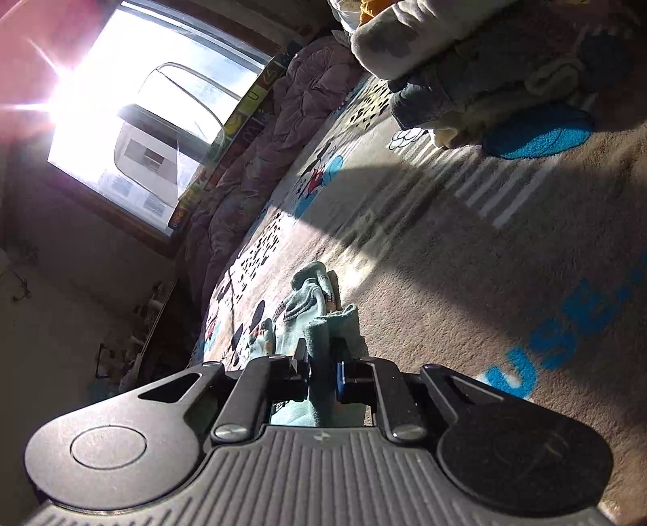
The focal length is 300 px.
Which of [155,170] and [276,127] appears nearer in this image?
[276,127]

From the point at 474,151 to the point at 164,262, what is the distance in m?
2.083

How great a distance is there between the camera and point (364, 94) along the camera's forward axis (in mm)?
823

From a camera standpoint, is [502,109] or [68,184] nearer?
[502,109]

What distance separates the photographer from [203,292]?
5.274ft

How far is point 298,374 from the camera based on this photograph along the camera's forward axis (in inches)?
3.73

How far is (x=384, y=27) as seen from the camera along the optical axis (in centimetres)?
21.3

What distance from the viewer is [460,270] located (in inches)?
7.98

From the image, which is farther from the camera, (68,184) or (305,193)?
(68,184)

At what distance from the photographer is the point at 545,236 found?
0.149 meters

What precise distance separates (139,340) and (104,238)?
78.1 centimetres

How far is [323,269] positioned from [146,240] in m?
1.891

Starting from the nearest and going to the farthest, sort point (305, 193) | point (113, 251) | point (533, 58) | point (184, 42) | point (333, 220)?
point (533, 58) < point (333, 220) < point (305, 193) < point (184, 42) < point (113, 251)

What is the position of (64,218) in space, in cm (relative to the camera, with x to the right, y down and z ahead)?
(-191.1, -41.2, 163.4)

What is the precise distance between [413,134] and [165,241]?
1.871 meters

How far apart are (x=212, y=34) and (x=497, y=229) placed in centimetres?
187.4

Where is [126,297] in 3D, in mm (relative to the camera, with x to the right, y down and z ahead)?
(-1507, 191, 2006)

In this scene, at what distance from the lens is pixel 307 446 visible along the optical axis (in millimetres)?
53

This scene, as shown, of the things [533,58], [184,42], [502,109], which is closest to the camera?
[533,58]

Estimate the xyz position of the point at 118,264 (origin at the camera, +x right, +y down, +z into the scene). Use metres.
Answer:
(-1.488, -0.068, 1.881)

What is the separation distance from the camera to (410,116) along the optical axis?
269 millimetres

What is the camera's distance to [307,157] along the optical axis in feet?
3.447

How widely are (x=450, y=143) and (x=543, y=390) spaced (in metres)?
0.272
